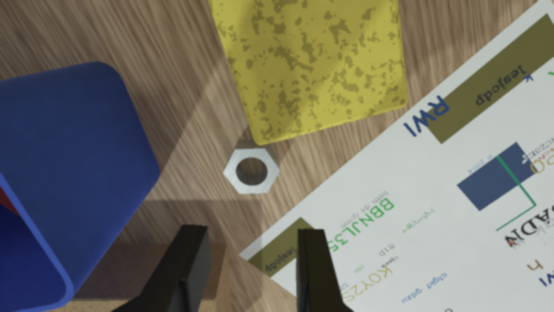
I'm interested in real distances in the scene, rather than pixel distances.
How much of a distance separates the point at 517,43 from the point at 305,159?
11.7 cm

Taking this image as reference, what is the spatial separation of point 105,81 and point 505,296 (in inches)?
11.21

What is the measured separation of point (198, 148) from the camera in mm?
165

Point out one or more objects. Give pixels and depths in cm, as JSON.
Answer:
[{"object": "sponge", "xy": [312, 61], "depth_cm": 11.0}, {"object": "nut", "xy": [248, 179], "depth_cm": 16.5}]

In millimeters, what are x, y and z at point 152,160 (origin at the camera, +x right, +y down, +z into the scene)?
(-67, 3, 163)

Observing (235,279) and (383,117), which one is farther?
(235,279)

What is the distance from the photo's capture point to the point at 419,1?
138mm

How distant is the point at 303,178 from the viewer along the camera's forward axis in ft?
0.569

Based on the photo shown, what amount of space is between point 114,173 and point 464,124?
174 mm

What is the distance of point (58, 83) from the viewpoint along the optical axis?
0.359ft

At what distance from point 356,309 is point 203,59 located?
196 millimetres

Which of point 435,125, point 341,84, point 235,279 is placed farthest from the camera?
point 235,279

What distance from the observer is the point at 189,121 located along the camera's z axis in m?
0.159

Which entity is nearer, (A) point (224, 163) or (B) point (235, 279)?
(A) point (224, 163)

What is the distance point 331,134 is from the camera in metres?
0.163

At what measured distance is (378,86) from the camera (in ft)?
0.374

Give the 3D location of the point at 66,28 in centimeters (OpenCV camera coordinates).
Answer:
(-9.8, -5.9, 14.0)

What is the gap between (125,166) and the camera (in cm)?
13.7
